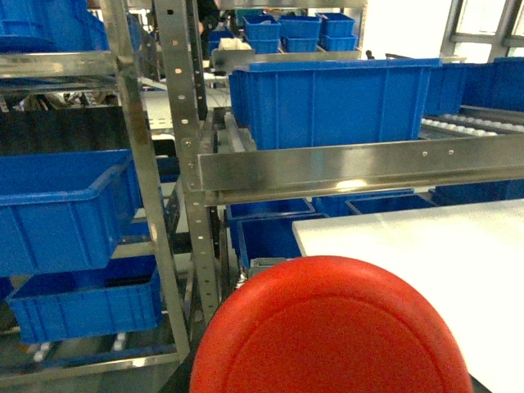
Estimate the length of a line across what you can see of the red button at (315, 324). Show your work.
True size ≈ 5.2 cm
Edges: (209, 324), (446, 324)
Size in pixels = 446 − 209 = 237 px
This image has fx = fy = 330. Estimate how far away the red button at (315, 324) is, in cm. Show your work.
Depth = focal length × true size / size in pixels = 330 × 5.2 / 237 = 7.2 cm
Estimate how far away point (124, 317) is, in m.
1.003
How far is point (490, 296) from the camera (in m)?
0.531
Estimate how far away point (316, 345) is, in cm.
7.0
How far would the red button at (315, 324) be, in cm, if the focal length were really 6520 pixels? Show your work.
Depth = focal length × true size / size in pixels = 6520 × 5.2 / 237 = 143.1 cm
